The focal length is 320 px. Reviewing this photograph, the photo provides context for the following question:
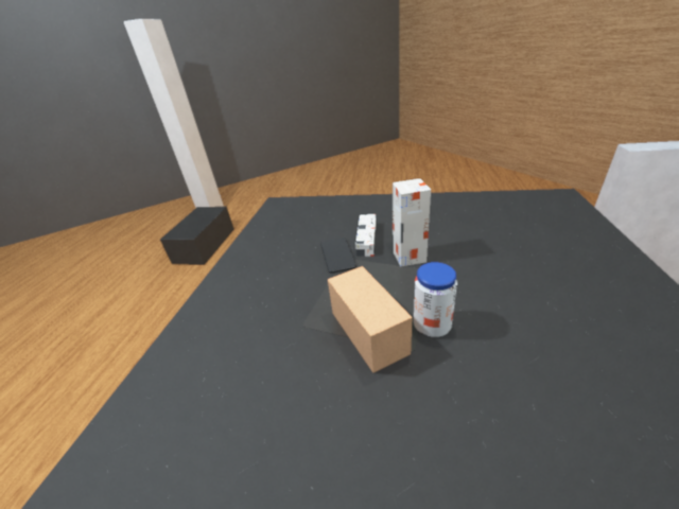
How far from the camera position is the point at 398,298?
72.0 centimetres

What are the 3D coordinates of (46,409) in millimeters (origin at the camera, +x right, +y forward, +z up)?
(-1300, 1420, -689)

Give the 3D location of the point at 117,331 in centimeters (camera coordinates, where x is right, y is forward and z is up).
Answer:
(-124.3, 179.1, -43.0)

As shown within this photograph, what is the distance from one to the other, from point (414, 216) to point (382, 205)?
1.271 feet

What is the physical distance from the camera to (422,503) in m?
0.41

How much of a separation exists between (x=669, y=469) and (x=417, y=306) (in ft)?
1.25

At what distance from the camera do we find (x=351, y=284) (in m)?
0.63

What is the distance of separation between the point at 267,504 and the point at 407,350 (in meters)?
0.31

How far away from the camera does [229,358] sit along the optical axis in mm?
628

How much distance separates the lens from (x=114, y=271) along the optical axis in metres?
2.31

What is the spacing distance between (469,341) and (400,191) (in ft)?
1.12

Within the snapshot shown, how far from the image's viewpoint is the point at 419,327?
0.62 metres

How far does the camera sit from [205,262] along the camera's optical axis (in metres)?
2.26

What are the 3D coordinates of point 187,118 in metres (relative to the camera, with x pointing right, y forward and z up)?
(-1.169, 2.461, 1.047)

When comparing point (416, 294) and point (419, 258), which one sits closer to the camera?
point (416, 294)

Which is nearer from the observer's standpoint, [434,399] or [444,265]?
[434,399]

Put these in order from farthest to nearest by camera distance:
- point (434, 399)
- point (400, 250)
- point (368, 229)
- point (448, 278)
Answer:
point (368, 229)
point (400, 250)
point (448, 278)
point (434, 399)

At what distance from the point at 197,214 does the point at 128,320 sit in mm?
921

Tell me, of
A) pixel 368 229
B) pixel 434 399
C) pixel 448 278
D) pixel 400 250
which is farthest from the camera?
pixel 368 229

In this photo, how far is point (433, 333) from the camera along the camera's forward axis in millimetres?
609

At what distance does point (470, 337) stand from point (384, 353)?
0.18 meters

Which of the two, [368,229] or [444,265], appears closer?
[444,265]

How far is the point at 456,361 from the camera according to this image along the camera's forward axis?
1.879 ft
